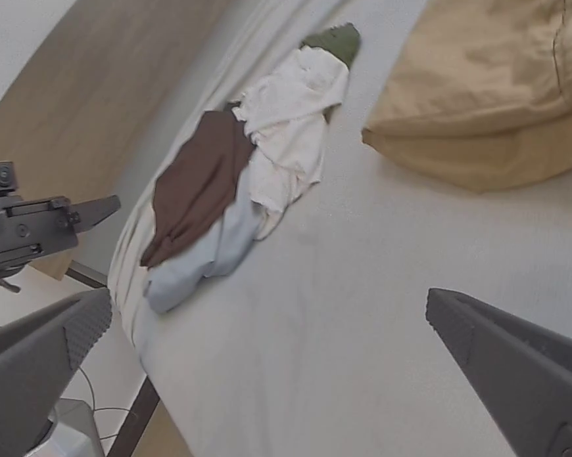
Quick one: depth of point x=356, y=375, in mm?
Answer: ~295 mm
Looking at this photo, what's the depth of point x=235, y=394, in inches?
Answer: ~15.3 in
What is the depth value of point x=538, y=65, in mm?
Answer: ~187 mm
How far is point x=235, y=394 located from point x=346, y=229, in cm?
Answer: ~22.5 cm
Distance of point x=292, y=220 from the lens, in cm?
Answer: ~44.6 cm
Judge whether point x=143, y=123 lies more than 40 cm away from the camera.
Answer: yes
